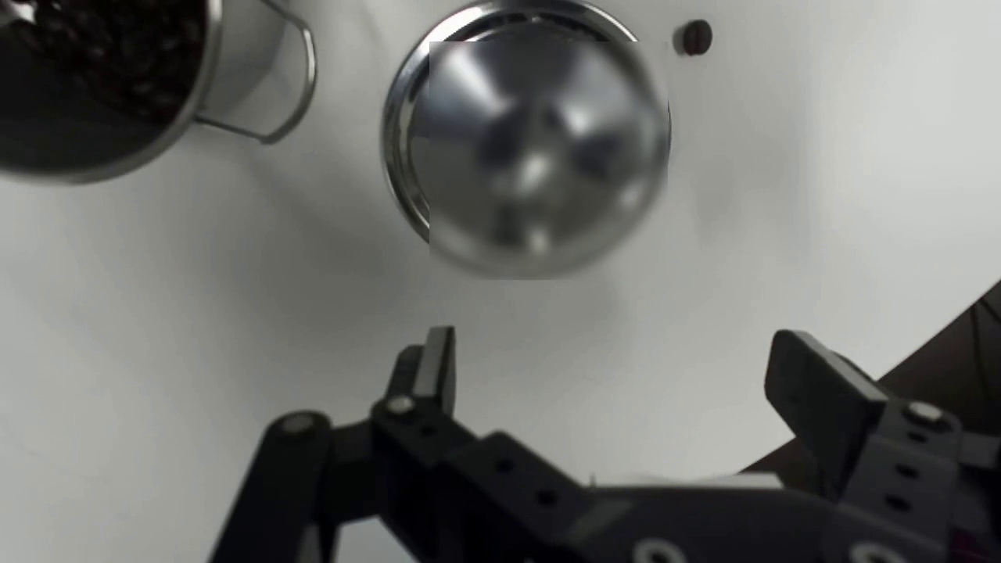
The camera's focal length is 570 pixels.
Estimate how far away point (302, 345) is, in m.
0.245
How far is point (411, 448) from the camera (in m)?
0.102
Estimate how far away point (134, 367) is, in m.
0.248
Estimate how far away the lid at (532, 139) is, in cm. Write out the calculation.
Physical size ≈ 10.2 cm
Opposite edges: (382, 139), (670, 139)
Size in pixels = 670 − 382 = 288 px
Distance = focal length × physical size ÷ size in pixels = 570 × 10.2 ÷ 288 = 20.2 cm
